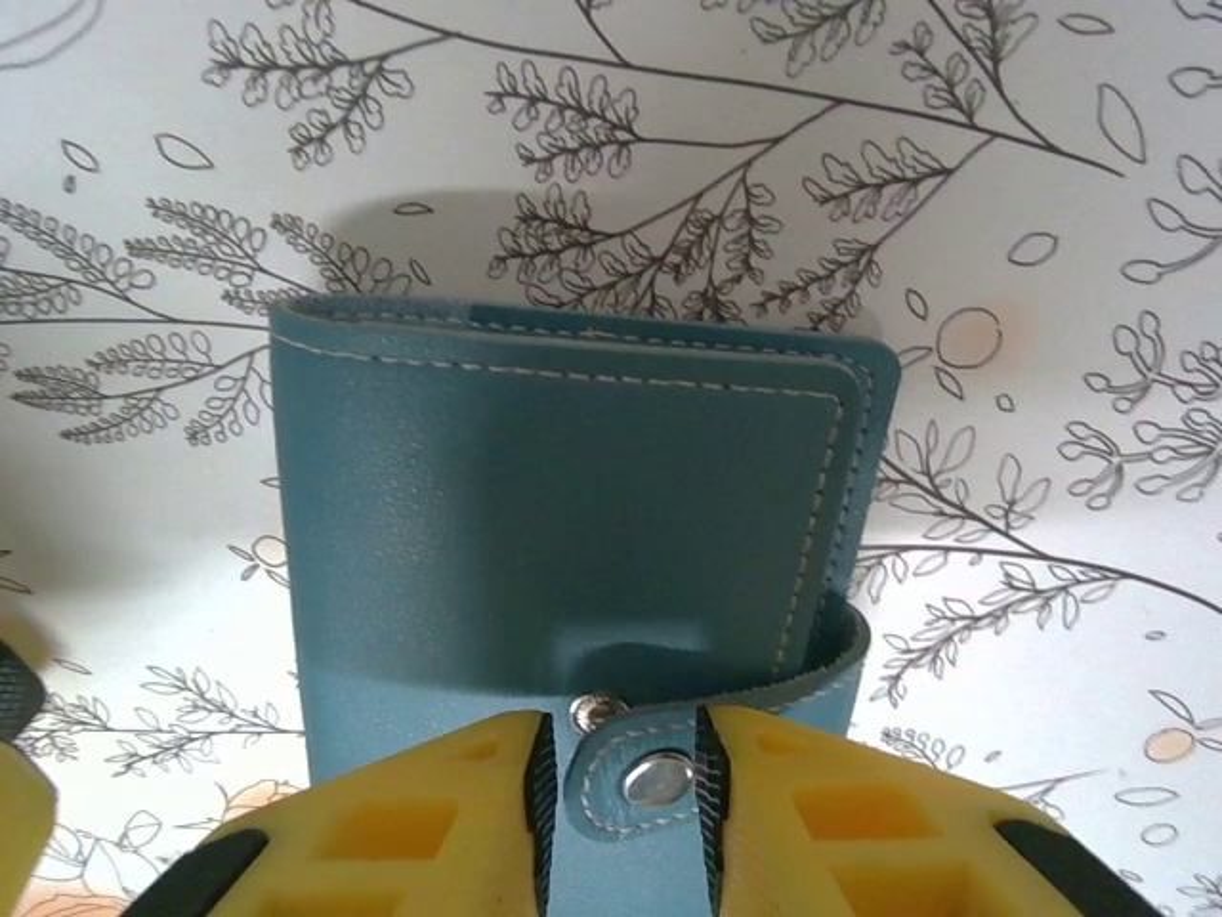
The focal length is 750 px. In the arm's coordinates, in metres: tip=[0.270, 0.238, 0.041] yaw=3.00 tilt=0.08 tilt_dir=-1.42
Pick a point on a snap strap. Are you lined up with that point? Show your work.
Snap strap: pixel (642, 774)
Where the gripper would land: (626, 729)
Offset right in the picture ≈ 0.002 m
Offset up in the picture ≈ -0.007 m
Picture right, in the arm's axes = (cos(yaw), sin(yaw)) = (cos(3.00), sin(3.00)) = (-0.990, 0.141)
Picture up, in the arm's axes = (-sin(yaw), cos(yaw)) = (-0.141, -0.990)
Move = offset right × picture right + offset up × picture up = 0.002 × (-0.990, 0.141) + (-0.007) × (-0.141, -0.990) = (-0.001, 0.007) m
Goal = tip + move = (0.270, 0.238) + (-0.001, 0.007) = (0.269, 0.245) m
Distance to move = √((-0.001)² + 0.007²) = 0.007 m
Lined up (within 0.02 m)? 0.007 < 0.02, so yes
